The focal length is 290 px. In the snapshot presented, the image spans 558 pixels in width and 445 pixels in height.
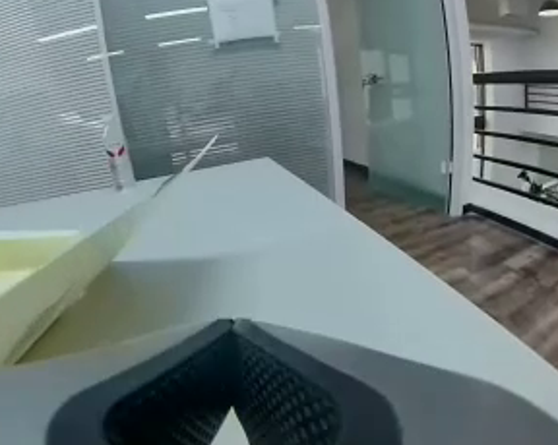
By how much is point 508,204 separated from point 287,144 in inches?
66.04

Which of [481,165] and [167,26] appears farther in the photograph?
[481,165]

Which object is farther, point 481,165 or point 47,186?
point 481,165

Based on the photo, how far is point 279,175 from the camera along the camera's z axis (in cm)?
75.0

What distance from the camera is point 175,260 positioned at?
0.399 m

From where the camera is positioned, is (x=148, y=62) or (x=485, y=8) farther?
(x=485, y=8)

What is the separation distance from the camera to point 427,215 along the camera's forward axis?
6.700ft

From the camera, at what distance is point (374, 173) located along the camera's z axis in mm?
2588

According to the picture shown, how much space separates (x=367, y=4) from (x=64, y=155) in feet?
7.650

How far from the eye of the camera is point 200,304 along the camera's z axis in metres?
0.308

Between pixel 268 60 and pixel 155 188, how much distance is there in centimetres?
90.6

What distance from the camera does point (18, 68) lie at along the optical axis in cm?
93.6

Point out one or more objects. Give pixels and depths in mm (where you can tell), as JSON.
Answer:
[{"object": "bottle", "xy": [123, 165], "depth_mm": 728}, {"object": "lid", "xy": [51, 267]}]

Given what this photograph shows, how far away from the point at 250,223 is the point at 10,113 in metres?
1.413

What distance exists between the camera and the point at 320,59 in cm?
134.5

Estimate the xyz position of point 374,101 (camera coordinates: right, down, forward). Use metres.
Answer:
(0.813, -0.978, 2.280)

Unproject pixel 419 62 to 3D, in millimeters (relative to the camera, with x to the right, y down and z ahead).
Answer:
(981, -1047, 1753)

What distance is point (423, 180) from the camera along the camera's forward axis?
213.7 cm
